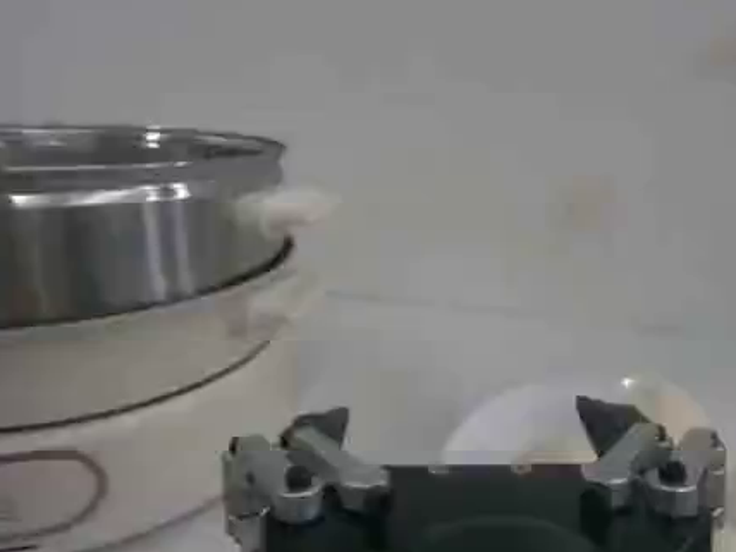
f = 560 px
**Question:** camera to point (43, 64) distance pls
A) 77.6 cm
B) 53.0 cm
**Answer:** A

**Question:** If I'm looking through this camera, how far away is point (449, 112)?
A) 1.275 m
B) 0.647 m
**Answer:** B

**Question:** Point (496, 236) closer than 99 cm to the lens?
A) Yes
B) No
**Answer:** A

